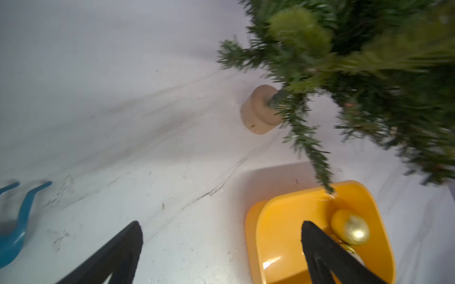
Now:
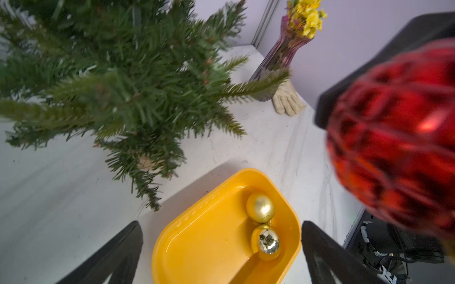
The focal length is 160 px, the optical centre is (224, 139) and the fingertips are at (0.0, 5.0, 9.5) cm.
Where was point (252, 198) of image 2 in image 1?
[343, 213]
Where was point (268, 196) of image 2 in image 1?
[366, 222]
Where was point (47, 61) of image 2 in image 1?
out of view
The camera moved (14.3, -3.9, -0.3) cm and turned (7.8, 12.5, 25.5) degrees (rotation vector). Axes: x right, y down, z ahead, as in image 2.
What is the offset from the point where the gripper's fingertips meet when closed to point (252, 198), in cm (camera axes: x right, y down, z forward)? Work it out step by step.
In image 1: (343, 213)
Lens distortion: small
Corrected for the turn = (343, 213) rotated by (-7.8, -12.5, -25.5) degrees = (322, 180)
Disparity in x = 322 - 252 = 70 px
Pixels from centre = 322 - 224 = 98 px
Depth = (focal length × move right - pixels from centre × move ahead) / disparity = (160 × 14.3 - 98 × (-0.3)) / 70 = (2288 - (-29.4)) / 70 = 2317.4 / 70 = 33.1 cm
Right of the camera ≈ 5.8 cm
Down from the camera ≈ 11.4 cm
Offset = (right, down, depth) - fingertips = (5.8, 11.4, 33.1) - (0.0, 5.0, 9.5) = (5.8, 6.4, 23.6) cm
Would the fingertips close on that exact spot? no
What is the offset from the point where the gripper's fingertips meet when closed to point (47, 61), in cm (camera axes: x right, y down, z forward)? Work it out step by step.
In image 1: out of view, so can't triangulate
Estimated depth ≈ 15.6 cm
Right of the camera ≈ -17.4 cm
Down from the camera ≈ -7.2 cm
Offset = (right, down, depth) - fingertips = (-17.4, -7.2, 15.6) - (0.0, 5.0, 9.5) = (-17.4, -12.2, 6.1) cm
Would the fingertips close on that exact spot? no
